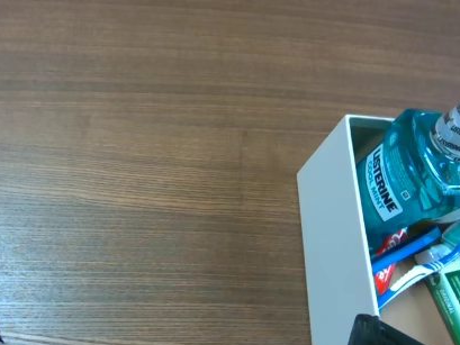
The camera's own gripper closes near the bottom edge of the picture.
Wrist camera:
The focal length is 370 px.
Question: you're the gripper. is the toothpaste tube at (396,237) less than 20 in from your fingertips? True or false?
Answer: true

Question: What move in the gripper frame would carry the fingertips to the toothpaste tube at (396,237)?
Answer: 7.5 in to the right, 3.6 in down, 7.8 in forward

